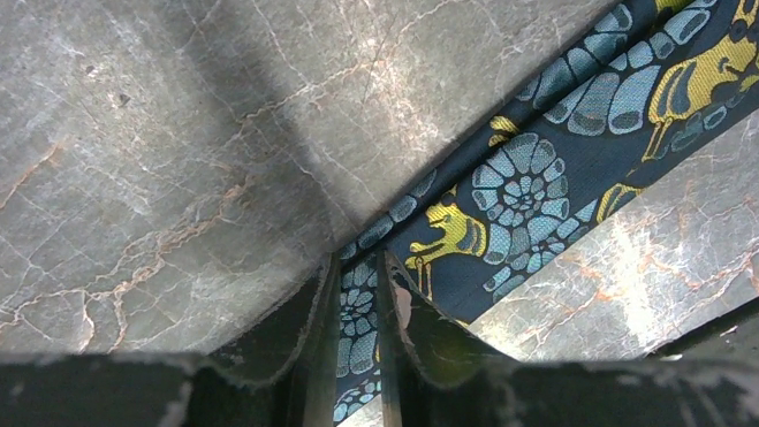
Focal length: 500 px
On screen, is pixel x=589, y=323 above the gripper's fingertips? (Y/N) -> N.
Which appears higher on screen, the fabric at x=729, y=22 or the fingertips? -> In the picture, the fabric at x=729, y=22 appears higher than the fingertips.
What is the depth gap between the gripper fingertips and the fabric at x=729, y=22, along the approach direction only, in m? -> I'd say 0.048 m.
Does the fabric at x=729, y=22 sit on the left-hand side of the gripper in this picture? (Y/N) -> N
